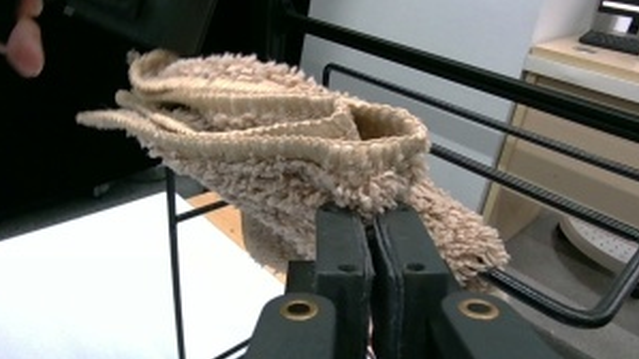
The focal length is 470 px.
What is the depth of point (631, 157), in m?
1.140
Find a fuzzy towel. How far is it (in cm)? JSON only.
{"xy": [281, 142], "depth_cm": 11.3}
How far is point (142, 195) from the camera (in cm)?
180.8
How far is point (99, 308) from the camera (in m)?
0.441
